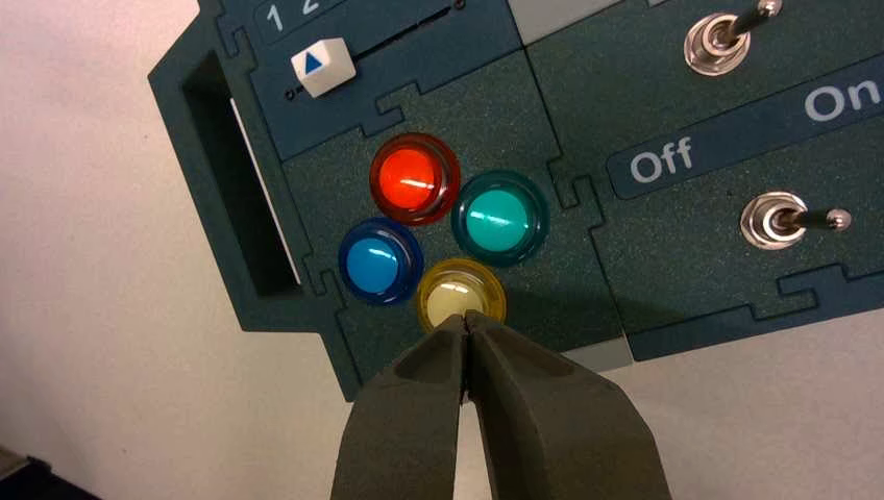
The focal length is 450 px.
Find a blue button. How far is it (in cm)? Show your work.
Position in the image: (372, 263)
Endpoints: (373, 239), (373, 293)
Size in the image = 293 - 239 = 54 px
Actual size ≈ 1.9 cm
Distance = focal length * actual size / size in the image = 450 * 1.9 / 54 = 15.8 cm
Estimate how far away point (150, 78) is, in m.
0.184
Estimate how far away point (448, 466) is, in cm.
6.9
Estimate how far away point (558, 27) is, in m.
0.136
